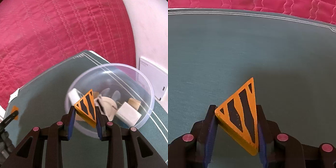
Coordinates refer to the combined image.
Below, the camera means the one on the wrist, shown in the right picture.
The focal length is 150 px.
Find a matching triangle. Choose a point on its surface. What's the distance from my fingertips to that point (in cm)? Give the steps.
Where the fingertips would meet: pixel (236, 109), depth ~ 13.1 cm
Matching triangle: pixel (240, 116), depth ~ 9.7 cm
Forward = object depth - fingertip depth = 9.7 - 13.1 = -3.4 cm
Right of the fingertips ~ 0.3 cm
Down from the fingertips ~ -0.4 cm
Distance = sqrt(forward**2 + right**2 + down**2) = sqrt((-3.4)**2 + 0.3**2 + (-0.4)**2) = 3.4 cm
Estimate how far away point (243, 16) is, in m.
0.389
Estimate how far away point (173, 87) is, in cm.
19.1
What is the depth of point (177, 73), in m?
0.212
